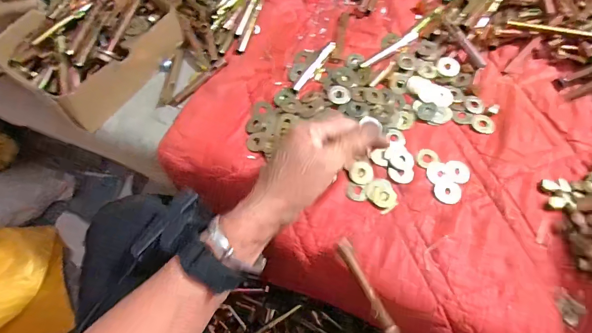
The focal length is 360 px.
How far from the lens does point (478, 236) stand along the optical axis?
14.44 inches

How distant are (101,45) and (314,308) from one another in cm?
45.5

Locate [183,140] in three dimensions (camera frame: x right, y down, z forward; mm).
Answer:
(-135, -32, 436)

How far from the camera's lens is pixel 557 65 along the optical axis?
0.45m

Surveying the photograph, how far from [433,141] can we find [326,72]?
156 mm

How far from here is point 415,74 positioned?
45.1cm

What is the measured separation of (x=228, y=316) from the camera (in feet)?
2.09

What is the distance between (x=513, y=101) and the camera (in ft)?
1.43

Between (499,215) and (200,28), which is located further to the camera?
(200,28)

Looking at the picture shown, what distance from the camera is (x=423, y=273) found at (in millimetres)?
356

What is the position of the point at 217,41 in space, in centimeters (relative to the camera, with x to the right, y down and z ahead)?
(-10.8, -17.3, 50.5)

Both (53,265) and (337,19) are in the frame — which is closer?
(337,19)

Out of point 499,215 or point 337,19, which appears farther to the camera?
point 337,19

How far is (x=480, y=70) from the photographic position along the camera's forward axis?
1.482ft

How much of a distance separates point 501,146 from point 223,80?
34.6cm

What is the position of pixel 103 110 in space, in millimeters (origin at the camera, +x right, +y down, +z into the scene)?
(-243, -71, 461)

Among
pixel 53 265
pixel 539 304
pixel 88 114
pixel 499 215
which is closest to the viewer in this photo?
pixel 539 304

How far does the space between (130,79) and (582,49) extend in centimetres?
55.7

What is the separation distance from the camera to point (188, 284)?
0.28 m

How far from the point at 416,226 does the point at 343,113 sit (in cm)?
15.3

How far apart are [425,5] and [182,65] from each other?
0.34 metres

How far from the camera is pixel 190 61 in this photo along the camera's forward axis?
1.647ft

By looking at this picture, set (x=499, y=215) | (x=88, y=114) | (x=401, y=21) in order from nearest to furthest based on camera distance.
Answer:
(x=499, y=215)
(x=88, y=114)
(x=401, y=21)
